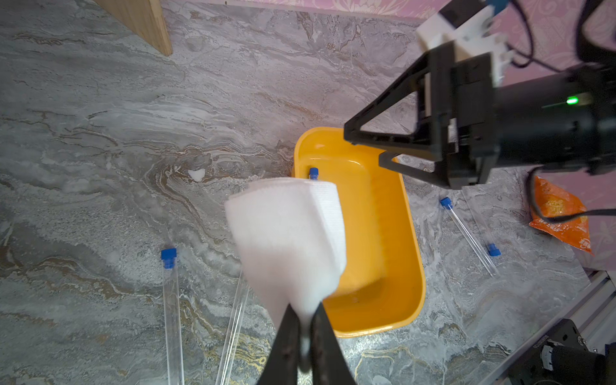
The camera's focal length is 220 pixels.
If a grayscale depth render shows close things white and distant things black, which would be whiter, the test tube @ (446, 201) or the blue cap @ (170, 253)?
The blue cap.

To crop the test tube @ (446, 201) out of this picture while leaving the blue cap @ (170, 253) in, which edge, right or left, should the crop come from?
Right.

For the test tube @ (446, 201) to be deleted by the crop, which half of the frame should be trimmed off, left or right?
Right.

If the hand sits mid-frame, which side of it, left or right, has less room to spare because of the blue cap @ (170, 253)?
Left.

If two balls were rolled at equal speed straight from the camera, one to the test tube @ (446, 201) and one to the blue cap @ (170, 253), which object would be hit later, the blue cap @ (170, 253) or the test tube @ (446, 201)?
The test tube.

